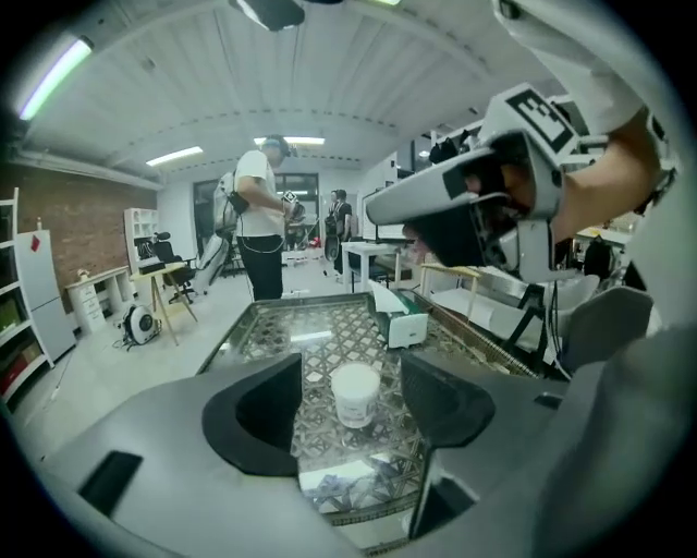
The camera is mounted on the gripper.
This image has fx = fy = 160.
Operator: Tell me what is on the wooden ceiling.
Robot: The ceiling is white rather than wooden, and it has bright strip lights on it.
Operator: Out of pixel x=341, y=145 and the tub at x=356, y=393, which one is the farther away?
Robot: pixel x=341, y=145
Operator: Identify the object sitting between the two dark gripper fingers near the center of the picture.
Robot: It is a white tub.
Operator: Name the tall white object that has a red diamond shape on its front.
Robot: It looks like a white refrigerator or cabinet with a red diamond-shaped decoration.
